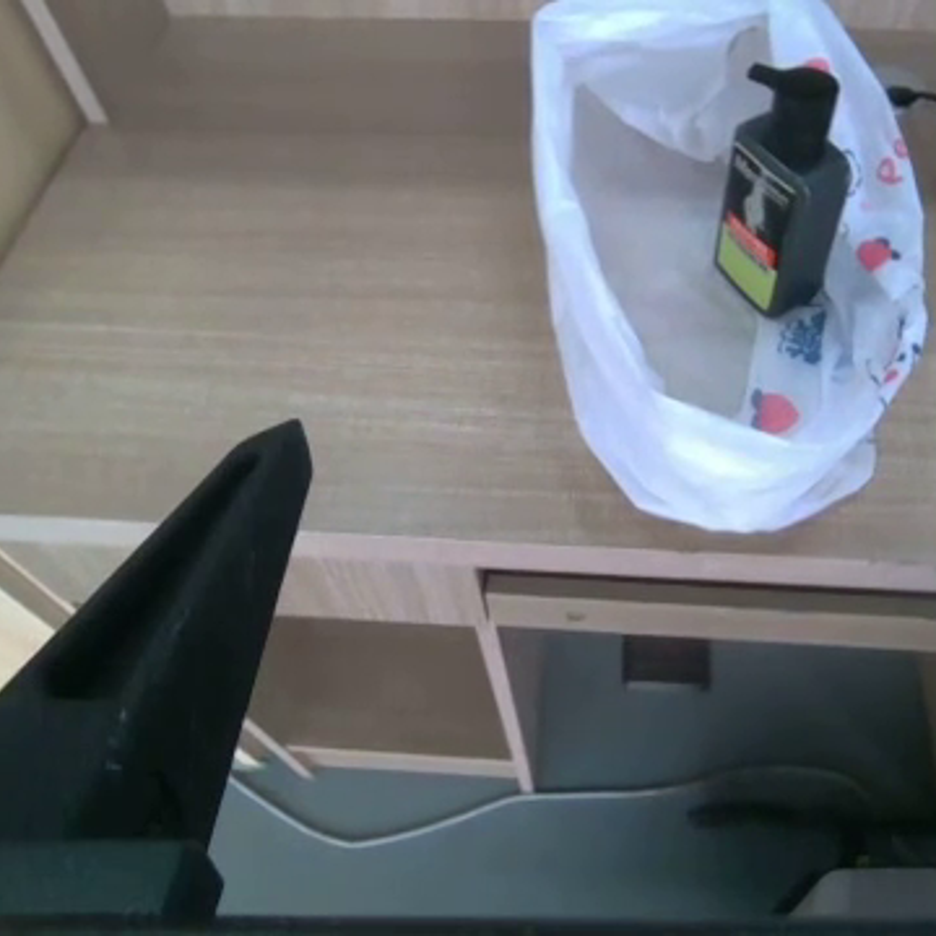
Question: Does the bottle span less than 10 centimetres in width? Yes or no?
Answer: yes

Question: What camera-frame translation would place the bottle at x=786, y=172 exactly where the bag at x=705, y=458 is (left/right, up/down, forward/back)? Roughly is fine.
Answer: left 5 centimetres, down 14 centimetres, back 7 centimetres

